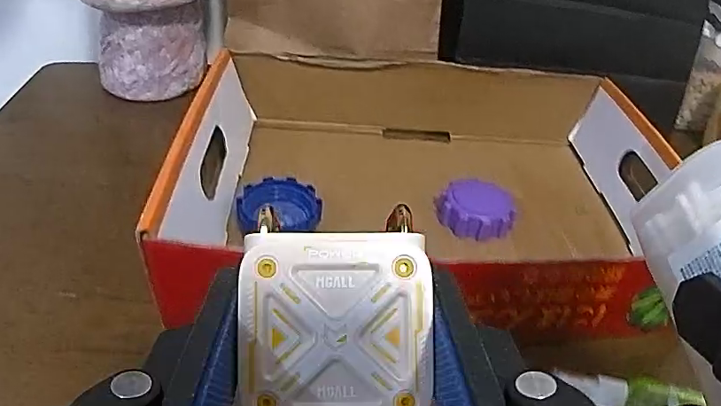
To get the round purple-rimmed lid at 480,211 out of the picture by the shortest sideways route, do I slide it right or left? right
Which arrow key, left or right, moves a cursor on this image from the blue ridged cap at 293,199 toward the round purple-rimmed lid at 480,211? right
